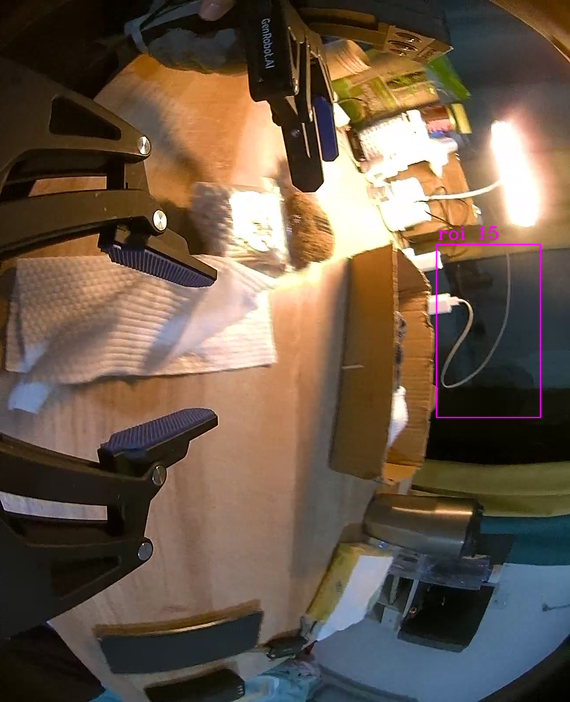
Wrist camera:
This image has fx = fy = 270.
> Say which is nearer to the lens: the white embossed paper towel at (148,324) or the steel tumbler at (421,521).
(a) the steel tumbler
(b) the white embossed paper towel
(b)
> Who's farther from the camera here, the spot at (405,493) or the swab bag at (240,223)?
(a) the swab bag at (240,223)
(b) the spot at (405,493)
(b)
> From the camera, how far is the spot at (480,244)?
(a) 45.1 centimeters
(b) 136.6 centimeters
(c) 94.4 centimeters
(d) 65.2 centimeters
(a)
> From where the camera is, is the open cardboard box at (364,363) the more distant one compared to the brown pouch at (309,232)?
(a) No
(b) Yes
(b)
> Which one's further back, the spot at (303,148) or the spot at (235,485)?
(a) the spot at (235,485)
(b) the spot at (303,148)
(a)
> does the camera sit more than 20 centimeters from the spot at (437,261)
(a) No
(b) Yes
(b)
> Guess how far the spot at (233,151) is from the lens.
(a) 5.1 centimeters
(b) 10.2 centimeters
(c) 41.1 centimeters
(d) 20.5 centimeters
(d)
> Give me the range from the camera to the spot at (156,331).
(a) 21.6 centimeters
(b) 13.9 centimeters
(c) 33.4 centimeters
(b)
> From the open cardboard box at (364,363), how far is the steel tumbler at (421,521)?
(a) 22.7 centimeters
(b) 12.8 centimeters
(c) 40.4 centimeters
(a)
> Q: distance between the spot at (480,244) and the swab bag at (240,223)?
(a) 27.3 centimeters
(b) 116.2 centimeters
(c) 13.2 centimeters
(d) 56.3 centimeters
(d)
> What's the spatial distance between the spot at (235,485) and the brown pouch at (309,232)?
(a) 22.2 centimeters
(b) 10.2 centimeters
(a)
